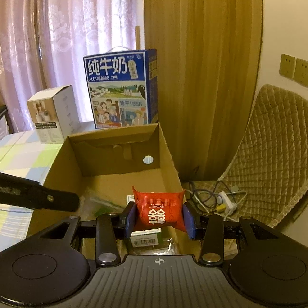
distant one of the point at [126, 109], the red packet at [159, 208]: point at [126, 109]
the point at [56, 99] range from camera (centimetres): 49.9
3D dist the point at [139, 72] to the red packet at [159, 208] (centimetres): 44.3
